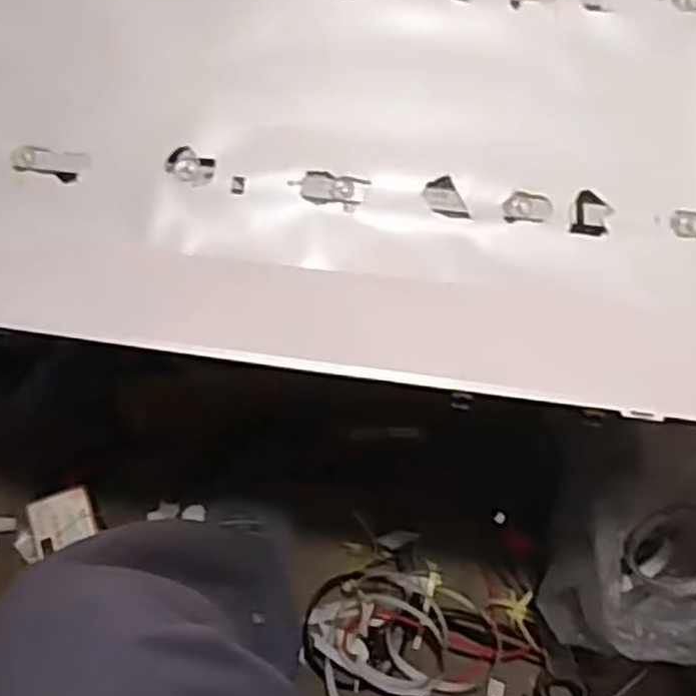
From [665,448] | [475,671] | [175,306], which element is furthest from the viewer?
[475,671]

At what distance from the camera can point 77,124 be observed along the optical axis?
535mm

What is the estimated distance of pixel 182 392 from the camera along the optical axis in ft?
2.448

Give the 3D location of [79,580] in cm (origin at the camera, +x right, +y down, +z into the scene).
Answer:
(-11.2, 9.5, 33.4)

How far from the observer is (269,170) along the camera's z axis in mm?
530

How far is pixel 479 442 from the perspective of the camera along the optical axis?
2.514 ft

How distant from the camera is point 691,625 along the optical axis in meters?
0.674

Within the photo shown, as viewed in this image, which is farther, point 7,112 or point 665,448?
point 665,448

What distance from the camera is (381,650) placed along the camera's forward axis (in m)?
0.739

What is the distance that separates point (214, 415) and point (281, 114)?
1.065ft

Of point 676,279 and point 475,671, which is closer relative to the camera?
point 676,279

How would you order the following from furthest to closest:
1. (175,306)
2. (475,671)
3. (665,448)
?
(475,671)
(665,448)
(175,306)

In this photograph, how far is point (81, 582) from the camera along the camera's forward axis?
334 mm

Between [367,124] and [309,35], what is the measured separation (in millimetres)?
79

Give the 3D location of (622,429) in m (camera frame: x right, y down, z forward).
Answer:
(0.197, 0.055, 0.635)

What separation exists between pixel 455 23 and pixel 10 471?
545 millimetres

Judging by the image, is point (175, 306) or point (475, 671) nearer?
point (175, 306)

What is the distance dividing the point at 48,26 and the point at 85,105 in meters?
0.074

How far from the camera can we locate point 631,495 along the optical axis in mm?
645

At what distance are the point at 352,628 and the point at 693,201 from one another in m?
0.450

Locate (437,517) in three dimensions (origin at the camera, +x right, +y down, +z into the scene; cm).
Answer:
(7.7, 15.0, 77.8)

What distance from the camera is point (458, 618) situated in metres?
0.751
